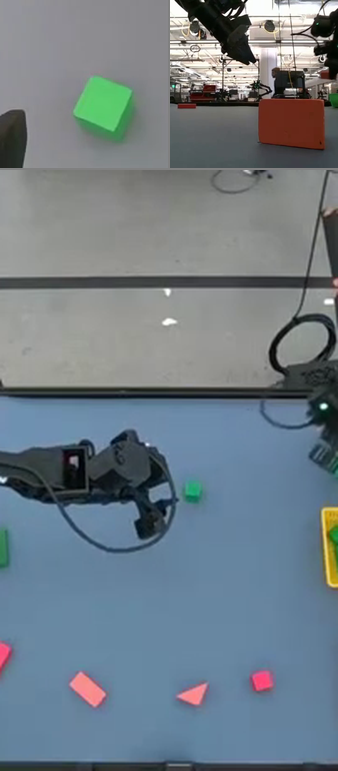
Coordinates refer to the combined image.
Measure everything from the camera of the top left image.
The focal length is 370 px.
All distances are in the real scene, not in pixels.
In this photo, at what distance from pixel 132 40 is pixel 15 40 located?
0.315 ft

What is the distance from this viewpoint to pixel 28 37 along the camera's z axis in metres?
0.299

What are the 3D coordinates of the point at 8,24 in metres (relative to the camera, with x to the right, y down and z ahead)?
(-0.064, -0.051, 0.309)

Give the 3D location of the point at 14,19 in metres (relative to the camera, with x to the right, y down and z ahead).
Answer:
(-0.059, -0.055, 0.309)

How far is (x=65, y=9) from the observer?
30.4 centimetres

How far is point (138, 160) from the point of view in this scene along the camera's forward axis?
24.2 centimetres

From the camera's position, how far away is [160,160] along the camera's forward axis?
0.240 m

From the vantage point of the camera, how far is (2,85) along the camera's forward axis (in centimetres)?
28.6

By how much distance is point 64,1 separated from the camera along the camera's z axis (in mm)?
307

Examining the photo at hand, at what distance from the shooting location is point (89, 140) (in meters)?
0.254

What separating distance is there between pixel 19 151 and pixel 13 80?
18.8 centimetres

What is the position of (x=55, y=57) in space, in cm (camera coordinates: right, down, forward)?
(-2.2, -2.0, 28.6)

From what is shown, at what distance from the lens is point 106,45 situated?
0.283 meters

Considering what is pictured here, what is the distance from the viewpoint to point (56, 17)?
30.2 cm
